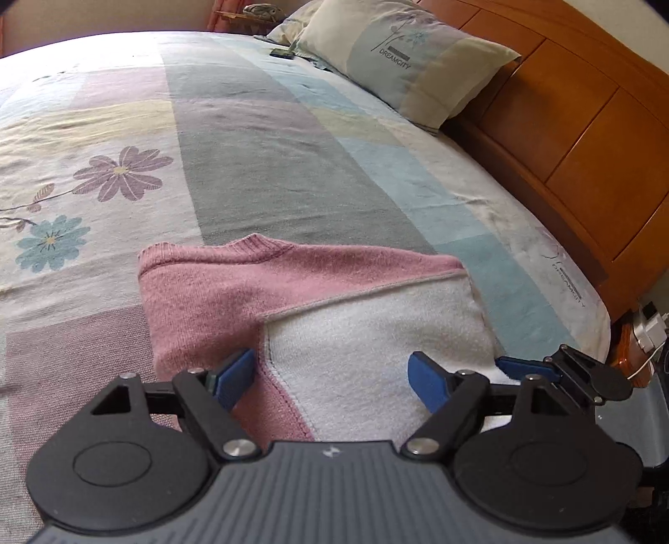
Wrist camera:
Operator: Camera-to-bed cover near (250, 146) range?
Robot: 340 mm
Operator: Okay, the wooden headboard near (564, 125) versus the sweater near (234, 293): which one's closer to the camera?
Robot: The sweater
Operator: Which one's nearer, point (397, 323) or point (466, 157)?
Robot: Point (397, 323)
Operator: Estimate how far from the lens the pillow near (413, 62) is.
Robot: 603 mm
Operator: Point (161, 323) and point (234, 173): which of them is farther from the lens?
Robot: Point (234, 173)
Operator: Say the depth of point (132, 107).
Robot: 322 mm
